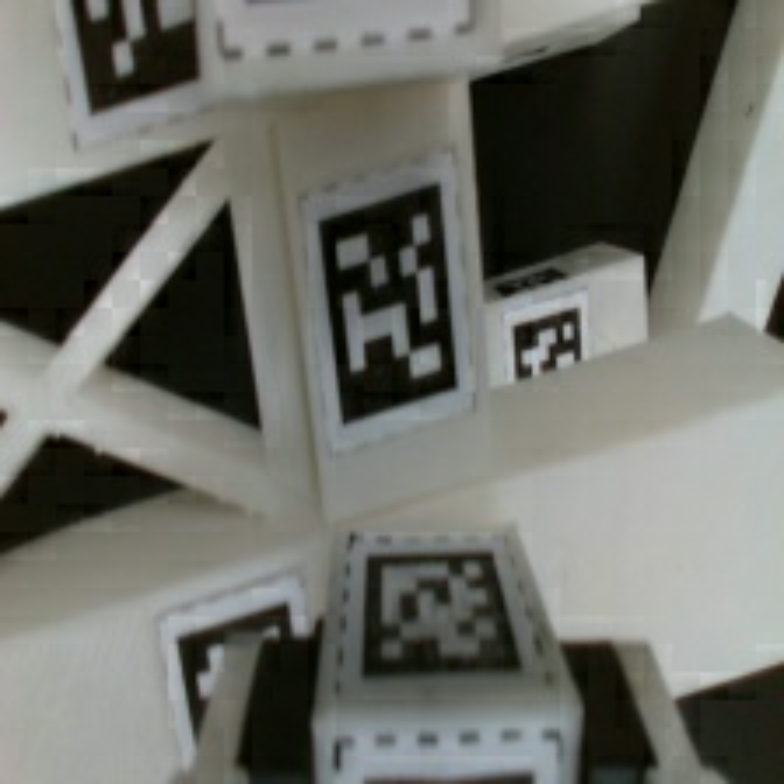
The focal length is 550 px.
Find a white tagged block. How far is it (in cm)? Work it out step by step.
Position in the image: (442, 659)
Edges: (323, 658), (561, 658)
Size in pixels = 561 - 323 = 238 px
Physical size: about 2.9 cm
Depth = focal length * physical size / size in pixels = 550 * 2.9 / 238 = 6.7 cm
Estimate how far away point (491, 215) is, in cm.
18.6
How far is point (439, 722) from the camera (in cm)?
6.1
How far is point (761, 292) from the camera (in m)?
0.16
